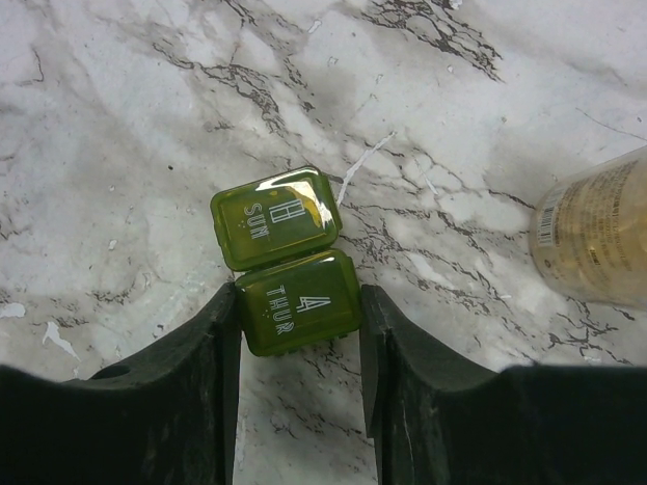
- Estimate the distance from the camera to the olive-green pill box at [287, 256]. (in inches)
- 5.4 inches
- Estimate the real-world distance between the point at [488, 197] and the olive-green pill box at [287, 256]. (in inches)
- 3.3 inches
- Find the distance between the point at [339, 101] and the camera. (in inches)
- 6.6 inches
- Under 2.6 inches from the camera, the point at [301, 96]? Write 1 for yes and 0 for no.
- 0
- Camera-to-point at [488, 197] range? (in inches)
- 6.3 inches
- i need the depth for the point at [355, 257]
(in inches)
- 6.4 inches
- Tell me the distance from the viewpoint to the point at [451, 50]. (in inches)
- 6.5 inches
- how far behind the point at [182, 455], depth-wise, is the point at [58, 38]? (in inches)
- 3.9 inches
